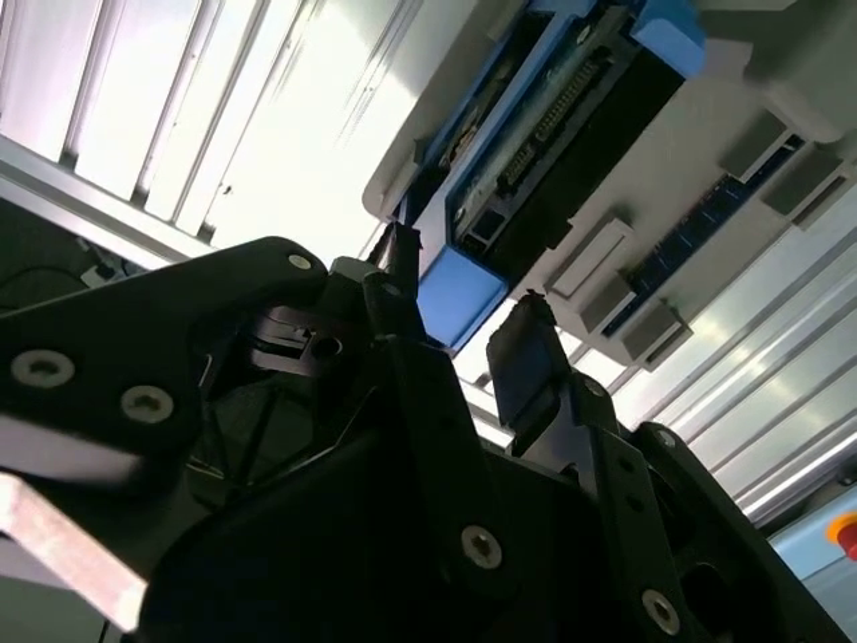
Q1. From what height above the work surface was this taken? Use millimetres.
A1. 288 mm

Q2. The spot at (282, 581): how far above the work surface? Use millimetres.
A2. 253 mm

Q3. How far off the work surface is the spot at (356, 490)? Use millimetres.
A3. 238 mm

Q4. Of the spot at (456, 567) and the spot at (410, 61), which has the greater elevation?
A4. the spot at (456, 567)

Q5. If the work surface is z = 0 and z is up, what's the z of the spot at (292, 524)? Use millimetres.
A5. 246 mm

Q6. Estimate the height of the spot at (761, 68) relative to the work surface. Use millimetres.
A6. 138 mm

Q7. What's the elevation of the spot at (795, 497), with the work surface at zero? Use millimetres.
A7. 0 mm

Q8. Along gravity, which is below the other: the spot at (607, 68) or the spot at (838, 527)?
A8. the spot at (838, 527)

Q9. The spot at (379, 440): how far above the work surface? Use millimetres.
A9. 227 mm

